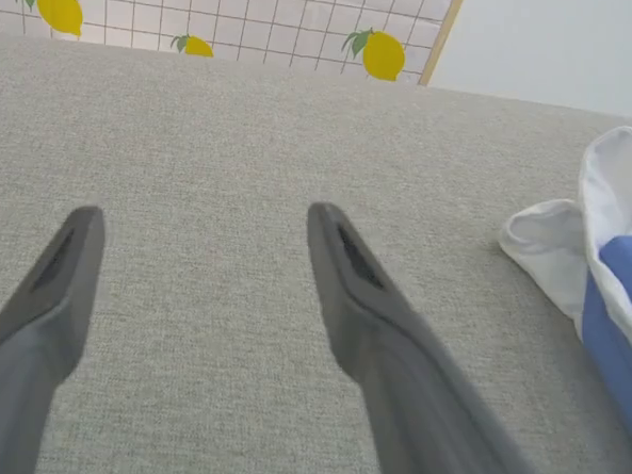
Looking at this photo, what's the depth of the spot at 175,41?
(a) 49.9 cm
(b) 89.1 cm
(b) 89.1 cm
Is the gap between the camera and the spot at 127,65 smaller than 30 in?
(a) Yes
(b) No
(a) Yes
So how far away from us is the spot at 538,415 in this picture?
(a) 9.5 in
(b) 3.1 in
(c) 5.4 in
(a) 9.5 in
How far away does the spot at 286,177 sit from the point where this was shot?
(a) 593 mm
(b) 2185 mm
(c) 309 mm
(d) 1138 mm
(c) 309 mm
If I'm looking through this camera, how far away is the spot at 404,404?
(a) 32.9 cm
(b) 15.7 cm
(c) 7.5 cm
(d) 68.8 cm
(c) 7.5 cm
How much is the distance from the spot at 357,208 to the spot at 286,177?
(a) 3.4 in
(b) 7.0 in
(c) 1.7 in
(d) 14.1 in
(c) 1.7 in
